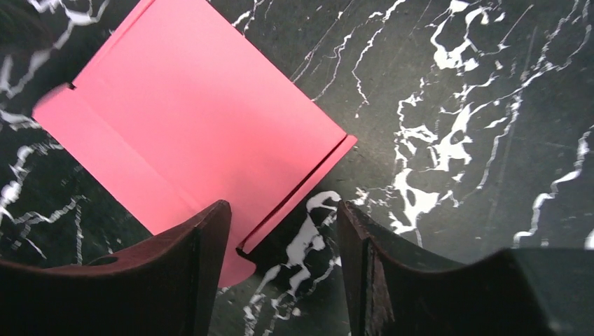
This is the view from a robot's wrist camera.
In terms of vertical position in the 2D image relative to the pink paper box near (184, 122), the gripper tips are further down.
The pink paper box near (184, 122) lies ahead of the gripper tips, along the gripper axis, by 36 mm.
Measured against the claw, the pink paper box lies left.
